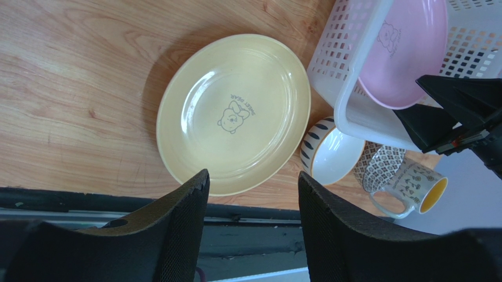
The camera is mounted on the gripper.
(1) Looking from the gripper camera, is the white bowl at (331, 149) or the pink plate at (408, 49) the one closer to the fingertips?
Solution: The white bowl
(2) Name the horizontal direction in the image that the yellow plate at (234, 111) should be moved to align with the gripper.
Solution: Right
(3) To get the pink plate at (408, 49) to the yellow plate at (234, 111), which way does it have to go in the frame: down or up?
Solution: Down
